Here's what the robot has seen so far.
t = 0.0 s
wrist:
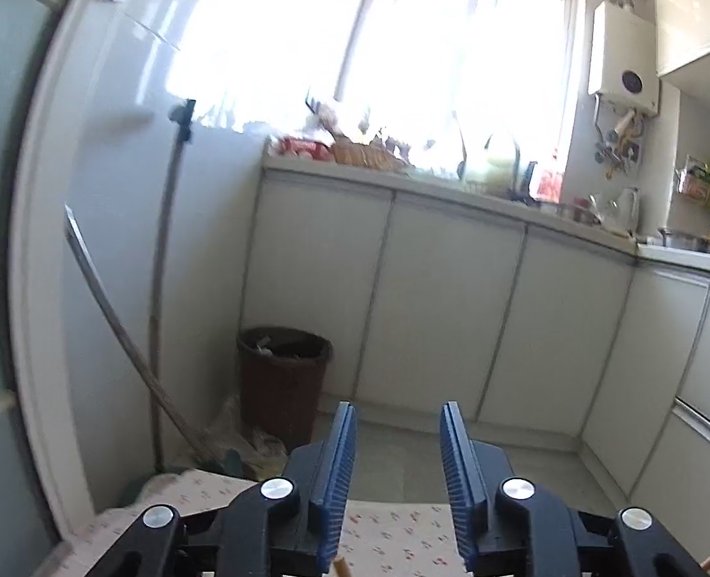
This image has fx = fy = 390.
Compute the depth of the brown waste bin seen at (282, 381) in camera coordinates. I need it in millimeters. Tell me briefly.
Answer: That's 921 millimetres.
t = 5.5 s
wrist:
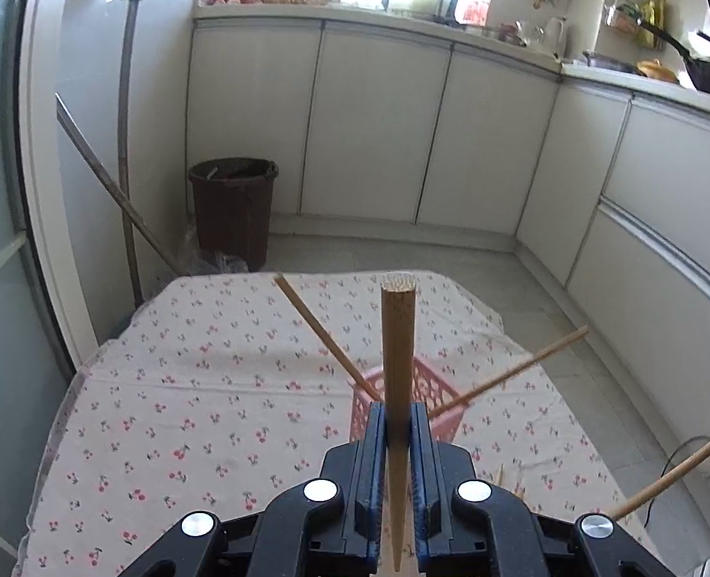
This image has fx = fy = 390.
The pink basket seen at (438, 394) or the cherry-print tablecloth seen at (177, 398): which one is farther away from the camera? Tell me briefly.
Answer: The more distant is the cherry-print tablecloth.
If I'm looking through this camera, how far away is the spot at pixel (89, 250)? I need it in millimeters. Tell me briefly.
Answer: I'd say 630 millimetres.
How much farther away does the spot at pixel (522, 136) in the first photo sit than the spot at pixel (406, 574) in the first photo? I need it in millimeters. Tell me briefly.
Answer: The spot at pixel (522, 136) in the first photo is 1225 millimetres farther back.
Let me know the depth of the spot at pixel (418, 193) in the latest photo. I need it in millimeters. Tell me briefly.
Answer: It's 1317 millimetres away.
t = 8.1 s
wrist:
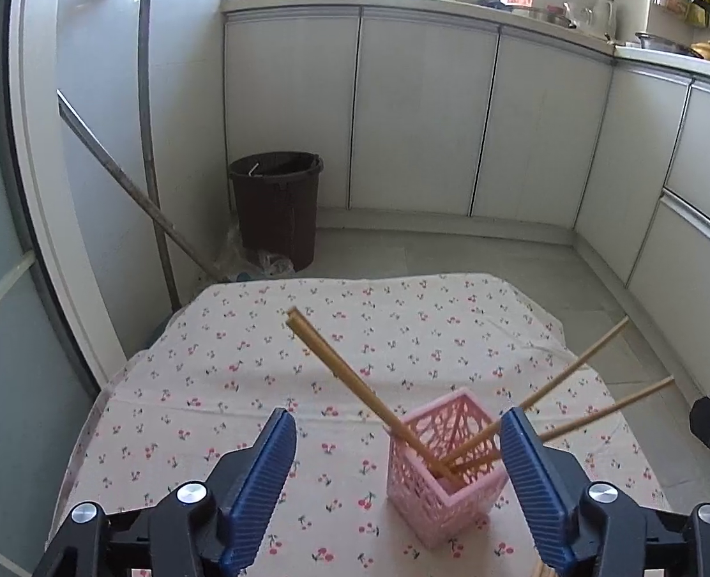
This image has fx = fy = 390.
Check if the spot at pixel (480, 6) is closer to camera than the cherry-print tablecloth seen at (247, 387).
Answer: no
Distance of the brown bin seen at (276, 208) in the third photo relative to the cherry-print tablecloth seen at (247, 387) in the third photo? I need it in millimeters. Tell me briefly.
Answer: My estimate is 641 millimetres.
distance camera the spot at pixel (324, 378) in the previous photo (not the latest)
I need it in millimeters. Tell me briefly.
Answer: Its depth is about 452 millimetres.
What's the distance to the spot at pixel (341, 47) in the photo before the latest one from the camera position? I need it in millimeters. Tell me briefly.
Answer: The depth is 1031 millimetres.
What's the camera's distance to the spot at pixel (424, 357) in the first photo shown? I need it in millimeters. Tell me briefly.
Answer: About 1167 millimetres.
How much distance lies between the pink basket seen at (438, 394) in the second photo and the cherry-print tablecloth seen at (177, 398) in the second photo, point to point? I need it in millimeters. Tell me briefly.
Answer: Around 284 millimetres.
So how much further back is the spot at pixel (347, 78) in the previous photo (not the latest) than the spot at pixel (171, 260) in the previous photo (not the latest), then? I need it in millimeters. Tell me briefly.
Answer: About 399 millimetres further away.
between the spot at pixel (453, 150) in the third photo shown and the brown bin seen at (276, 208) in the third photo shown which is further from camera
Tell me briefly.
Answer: The farther one is the spot at pixel (453, 150) in the third photo shown.
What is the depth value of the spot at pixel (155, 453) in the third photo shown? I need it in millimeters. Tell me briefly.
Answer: Maybe 337 millimetres.
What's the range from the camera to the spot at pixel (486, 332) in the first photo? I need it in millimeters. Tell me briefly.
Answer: The spot at pixel (486, 332) in the first photo sits about 1132 millimetres away.
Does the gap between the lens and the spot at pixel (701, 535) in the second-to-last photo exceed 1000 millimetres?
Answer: no
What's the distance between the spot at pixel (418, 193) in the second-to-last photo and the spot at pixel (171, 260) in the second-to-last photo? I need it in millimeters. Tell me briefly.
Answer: It comes to 884 millimetres.
